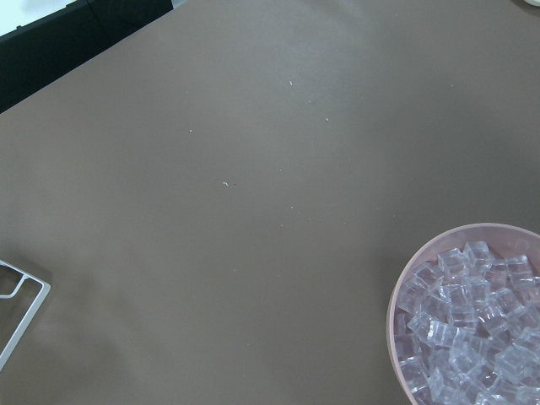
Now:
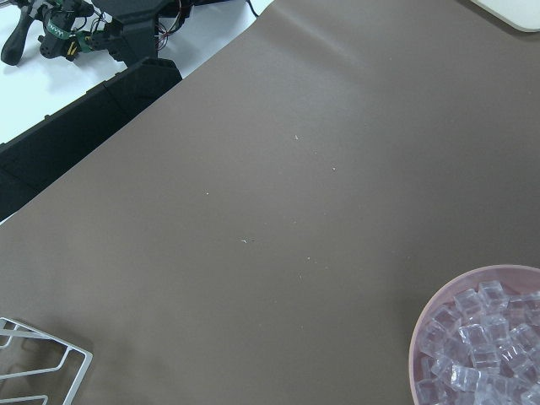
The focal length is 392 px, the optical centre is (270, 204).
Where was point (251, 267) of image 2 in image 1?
[230, 211]
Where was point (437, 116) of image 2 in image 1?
[437, 78]
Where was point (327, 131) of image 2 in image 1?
[324, 80]
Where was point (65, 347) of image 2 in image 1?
[20, 275]
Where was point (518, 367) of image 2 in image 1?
[494, 329]
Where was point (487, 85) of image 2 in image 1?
[490, 54]
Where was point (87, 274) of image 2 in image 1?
[51, 202]
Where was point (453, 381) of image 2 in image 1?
[430, 337]
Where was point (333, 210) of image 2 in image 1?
[322, 161]
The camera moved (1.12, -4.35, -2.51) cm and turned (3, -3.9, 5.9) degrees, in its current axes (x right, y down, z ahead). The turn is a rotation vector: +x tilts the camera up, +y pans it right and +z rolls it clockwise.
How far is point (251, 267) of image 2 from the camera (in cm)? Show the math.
Match in image 1: (230, 211)
Lens distortion: small
Corrected for the turn = (230, 211) rotated by (-3, 3.9, -5.9) degrees = (259, 234)
Parallax in y = 234 - 267 = -33 px
Pixels from centre = 234 - 204 = 30 px
Depth = (focal length · move down - pixels from centre · move ahead) / parallax = (392 · (-4.35) - 30 · (-2.51)) / (-33) = (-1705.2 - (-75.3)) / (-33) = -1629.9 / (-33) = 49.4 cm
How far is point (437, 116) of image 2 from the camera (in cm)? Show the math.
Match in image 1: (437, 78)
Lens distortion: small
Corrected for the turn = (437, 78) rotated by (-3, 3.9, -5.9) degrees = (453, 79)
Parallax in y = 79 - 116 = -37 px
Pixels from centre = 79 - 204 = -125 px
Depth = (focal length · move down - pixels from centre · move ahead) / parallax = (392 · (-4.35) - (-125) · (-2.51)) / (-37) = (-1705.2 - 313.75) / (-37) = -2018.95 / (-37) = 54.6 cm
